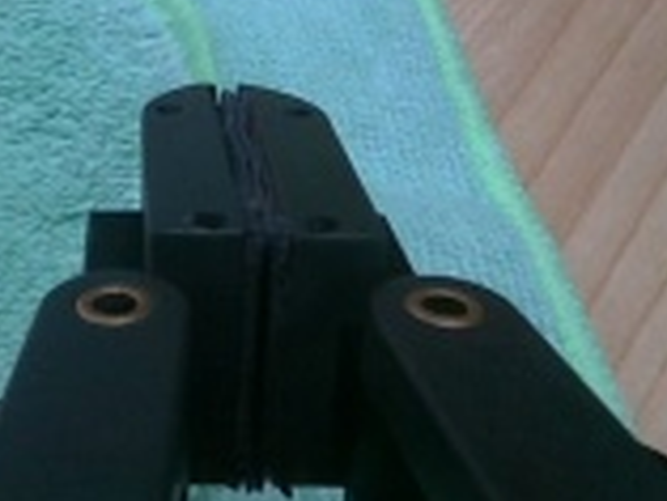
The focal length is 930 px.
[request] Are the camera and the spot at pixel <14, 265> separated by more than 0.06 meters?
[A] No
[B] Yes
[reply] [B]
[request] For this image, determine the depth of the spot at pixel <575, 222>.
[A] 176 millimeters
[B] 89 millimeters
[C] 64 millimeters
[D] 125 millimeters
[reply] [A]
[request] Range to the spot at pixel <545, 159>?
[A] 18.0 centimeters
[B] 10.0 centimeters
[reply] [A]
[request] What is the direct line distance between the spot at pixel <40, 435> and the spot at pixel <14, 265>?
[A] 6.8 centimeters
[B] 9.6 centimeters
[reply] [B]
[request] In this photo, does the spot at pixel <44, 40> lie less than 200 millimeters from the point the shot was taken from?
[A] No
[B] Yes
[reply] [B]
